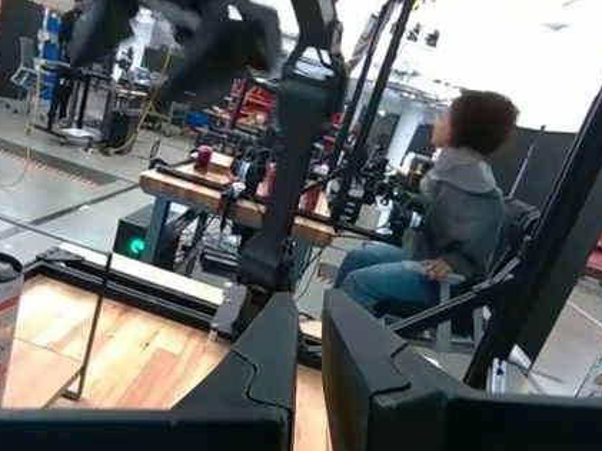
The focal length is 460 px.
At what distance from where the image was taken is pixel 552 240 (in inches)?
27.21

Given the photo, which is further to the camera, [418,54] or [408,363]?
[418,54]

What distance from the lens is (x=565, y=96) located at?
4.707 m

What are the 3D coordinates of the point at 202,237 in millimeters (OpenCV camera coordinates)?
(-597, 74, 2741)

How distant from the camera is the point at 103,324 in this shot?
663mm

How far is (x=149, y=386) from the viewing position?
565 millimetres

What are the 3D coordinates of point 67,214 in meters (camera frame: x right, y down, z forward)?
(-1.821, -0.084, 3.452)

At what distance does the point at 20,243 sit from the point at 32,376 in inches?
108.17

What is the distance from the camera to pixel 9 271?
0.333 metres

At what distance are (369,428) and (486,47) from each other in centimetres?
540.7

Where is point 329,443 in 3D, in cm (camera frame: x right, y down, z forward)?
(3.5, 27.4, 57.9)

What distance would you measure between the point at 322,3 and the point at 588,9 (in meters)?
5.010

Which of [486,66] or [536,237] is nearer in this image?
[536,237]

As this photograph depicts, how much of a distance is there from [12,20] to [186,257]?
13.667 ft

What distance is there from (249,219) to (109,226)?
2.144m

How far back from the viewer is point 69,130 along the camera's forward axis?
17.365 feet

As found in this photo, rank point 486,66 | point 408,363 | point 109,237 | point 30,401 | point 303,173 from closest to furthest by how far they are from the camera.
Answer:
point 408,363 → point 30,401 → point 303,173 → point 109,237 → point 486,66

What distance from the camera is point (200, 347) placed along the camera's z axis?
697 mm

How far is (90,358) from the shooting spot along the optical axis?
1.884 feet

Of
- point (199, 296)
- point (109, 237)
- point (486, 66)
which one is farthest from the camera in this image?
point (486, 66)

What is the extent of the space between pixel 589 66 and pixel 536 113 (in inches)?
22.44

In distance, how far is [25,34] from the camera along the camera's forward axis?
4.919 meters

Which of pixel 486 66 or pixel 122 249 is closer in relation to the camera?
pixel 122 249
